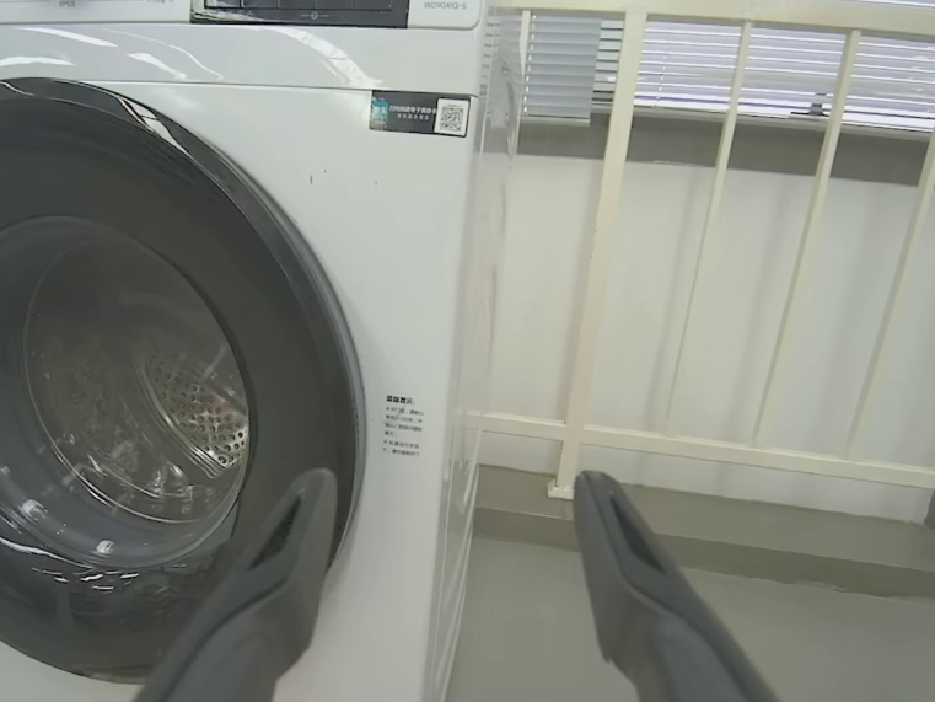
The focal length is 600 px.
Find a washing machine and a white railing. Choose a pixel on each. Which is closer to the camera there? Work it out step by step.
Washing machine: pixel (144, 155), depth ≈ 41.0 cm
White railing: pixel (745, 11), depth ≈ 103.9 cm
Compare the depths: 41.0 < 103.9
Closer to the camera: washing machine
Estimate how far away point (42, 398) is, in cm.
59.5
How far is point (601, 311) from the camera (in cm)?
135.2
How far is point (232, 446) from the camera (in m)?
0.540
